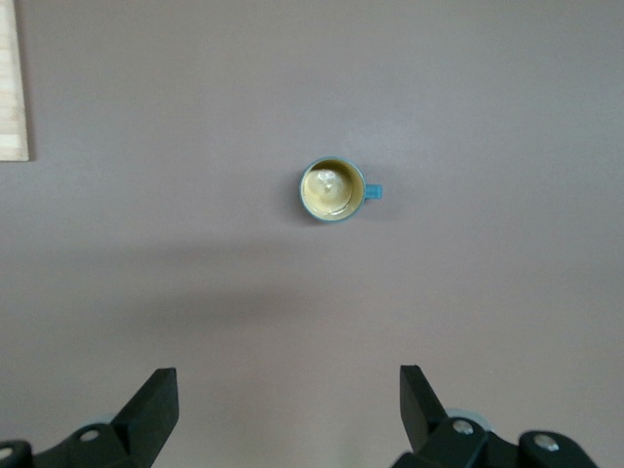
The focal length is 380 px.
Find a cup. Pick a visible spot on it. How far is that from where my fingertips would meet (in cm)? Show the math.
Where the fingertips would meet: pixel (289, 372), depth ≈ 16.4 cm
Cup: pixel (334, 189), depth ≈ 55.7 cm
Ahead = object depth - fingertip depth = 55.7 - 16.4 = 39.3 cm
Right of the fingertips ≈ 4.1 cm
Down from the fingertips ≈ -12.7 cm
Total distance = √(ahead² + right² + down²) = √(39.3² + 4.1² + (-12.7)²) = 41.5 cm
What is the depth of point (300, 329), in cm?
58.9
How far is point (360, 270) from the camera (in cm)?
57.9
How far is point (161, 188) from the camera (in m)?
0.56
